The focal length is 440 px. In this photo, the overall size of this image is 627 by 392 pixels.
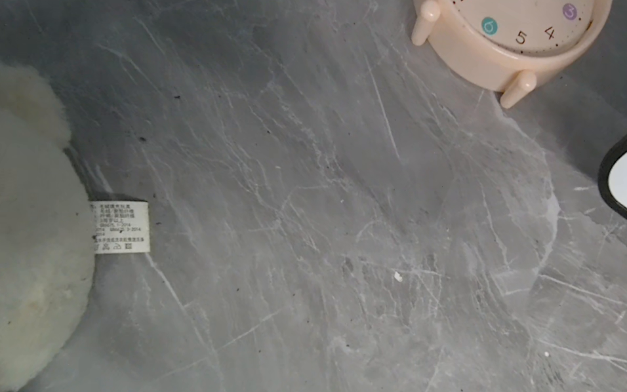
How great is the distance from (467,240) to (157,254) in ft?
0.572

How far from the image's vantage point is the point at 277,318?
25.0 cm

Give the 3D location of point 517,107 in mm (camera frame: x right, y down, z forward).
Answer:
(136, -56, 279)

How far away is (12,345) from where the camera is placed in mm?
209

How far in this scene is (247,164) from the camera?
0.880ft

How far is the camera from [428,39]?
0.927 feet

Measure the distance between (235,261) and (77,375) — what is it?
3.52 inches

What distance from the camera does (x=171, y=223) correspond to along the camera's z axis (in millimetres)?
260

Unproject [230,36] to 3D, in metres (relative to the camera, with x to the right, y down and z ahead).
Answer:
(-0.043, -0.084, 0.284)

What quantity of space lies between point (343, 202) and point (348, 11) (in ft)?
0.372

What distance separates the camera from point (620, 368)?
243 millimetres

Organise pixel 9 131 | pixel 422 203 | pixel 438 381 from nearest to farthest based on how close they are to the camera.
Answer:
pixel 9 131
pixel 438 381
pixel 422 203

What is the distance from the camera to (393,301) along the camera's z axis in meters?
0.252

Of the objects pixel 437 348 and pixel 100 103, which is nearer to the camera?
pixel 437 348

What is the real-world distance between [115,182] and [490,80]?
221 mm

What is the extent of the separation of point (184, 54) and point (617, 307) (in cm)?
30.5

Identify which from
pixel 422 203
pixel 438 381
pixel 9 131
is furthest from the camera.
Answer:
pixel 422 203

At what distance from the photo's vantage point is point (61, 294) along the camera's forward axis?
21.8 centimetres

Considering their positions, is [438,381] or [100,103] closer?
[438,381]

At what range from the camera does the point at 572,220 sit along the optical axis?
0.263 metres

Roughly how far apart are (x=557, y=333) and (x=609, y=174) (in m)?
0.104

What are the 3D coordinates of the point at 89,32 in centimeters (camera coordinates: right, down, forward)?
(-11.4, -8.0, 28.2)
